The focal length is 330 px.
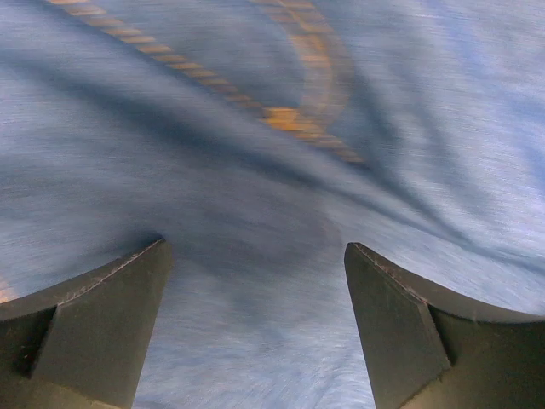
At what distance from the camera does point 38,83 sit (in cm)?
11.4

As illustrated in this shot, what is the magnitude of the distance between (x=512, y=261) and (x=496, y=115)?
0.307 ft

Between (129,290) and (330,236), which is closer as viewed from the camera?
(129,290)

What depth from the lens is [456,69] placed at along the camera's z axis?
0.148 meters

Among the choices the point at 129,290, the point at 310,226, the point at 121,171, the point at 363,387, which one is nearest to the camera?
the point at 129,290

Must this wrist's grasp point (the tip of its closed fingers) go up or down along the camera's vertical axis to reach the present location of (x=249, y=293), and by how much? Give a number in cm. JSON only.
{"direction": "down", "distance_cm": 2.6}

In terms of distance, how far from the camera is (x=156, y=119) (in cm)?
12.8

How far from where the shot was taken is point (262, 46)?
0.126m

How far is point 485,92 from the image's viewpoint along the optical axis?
156 mm

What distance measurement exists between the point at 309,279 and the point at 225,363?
2.72 inches

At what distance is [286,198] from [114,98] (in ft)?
0.266

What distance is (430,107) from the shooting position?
0.499 ft

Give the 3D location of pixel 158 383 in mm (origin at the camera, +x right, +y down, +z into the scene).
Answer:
(-61, 95, 182)

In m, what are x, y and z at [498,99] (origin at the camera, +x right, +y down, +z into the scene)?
(0.111, -0.054, 0.159)

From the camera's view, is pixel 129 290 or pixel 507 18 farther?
pixel 507 18

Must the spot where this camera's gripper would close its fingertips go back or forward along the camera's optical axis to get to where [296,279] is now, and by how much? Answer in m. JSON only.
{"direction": "forward", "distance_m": 0.025}

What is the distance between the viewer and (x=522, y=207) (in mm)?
184

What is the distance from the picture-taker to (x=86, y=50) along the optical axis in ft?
0.373

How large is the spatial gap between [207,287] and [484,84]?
0.164 meters

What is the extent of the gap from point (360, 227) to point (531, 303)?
0.156 metres

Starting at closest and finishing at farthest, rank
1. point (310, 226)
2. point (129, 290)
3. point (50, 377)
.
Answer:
point (50, 377) → point (129, 290) → point (310, 226)

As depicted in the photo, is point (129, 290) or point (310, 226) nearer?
point (129, 290)

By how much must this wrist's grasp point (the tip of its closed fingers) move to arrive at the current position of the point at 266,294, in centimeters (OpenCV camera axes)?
(0.4, 2.7, 2.4)

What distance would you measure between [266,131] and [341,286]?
0.311 feet

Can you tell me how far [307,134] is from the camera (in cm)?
14.4

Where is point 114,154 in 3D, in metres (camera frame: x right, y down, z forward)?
(-0.060, -0.022, 0.129)

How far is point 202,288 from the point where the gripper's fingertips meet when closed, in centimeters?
3.7
